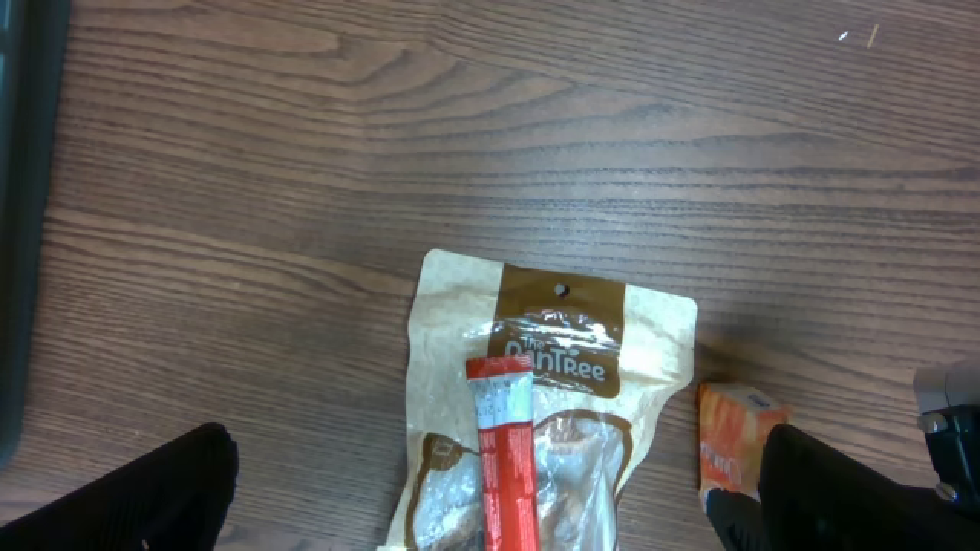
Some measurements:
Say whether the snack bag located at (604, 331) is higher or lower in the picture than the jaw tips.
In the picture, the snack bag located at (604, 331) appears higher than the jaw tips.
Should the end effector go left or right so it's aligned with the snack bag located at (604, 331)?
The snack bag located at (604, 331)? right.
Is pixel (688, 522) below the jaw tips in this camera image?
Yes.
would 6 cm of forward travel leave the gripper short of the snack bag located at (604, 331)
yes
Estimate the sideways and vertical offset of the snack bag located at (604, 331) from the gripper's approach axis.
It's 6.0 cm right and 7.1 cm down.
